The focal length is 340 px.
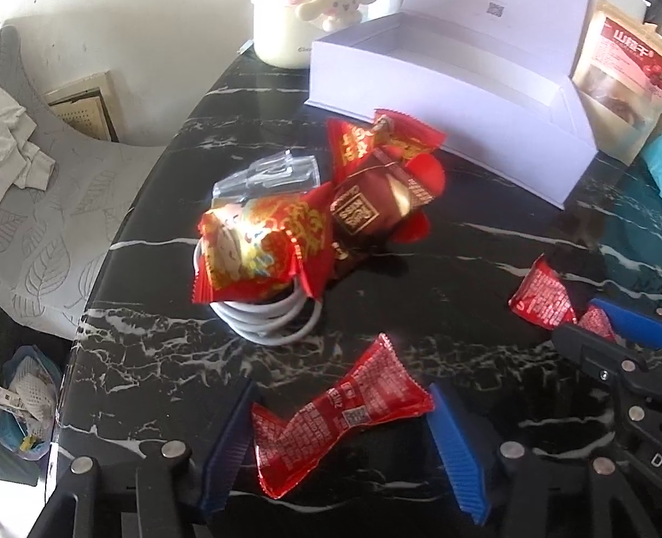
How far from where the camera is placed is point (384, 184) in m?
0.16

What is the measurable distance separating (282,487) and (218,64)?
2.505ft

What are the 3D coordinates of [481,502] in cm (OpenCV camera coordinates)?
(3.6, 5.5, 5.9)

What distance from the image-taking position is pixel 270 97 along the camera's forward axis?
0.881 ft

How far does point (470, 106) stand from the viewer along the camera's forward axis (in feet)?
0.64

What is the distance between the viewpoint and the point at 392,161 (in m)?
0.16

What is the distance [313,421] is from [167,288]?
0.332ft

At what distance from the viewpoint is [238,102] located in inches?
10.35

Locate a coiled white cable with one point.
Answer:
(268, 318)

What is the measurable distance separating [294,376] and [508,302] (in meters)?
0.12

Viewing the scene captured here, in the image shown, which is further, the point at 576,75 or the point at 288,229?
the point at 576,75

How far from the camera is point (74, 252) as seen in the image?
0.49m

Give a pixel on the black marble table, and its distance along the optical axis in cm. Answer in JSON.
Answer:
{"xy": [464, 248], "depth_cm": 18.0}

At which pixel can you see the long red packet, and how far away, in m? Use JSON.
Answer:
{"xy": [336, 422], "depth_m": 0.109}

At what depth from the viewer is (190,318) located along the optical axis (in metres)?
0.15

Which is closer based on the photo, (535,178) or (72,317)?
(535,178)

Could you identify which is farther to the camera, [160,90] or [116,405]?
[160,90]

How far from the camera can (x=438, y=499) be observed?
106 mm

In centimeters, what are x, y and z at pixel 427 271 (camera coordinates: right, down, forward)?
(5.0, 0.1, 16.9)

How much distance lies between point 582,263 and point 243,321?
21.6 centimetres
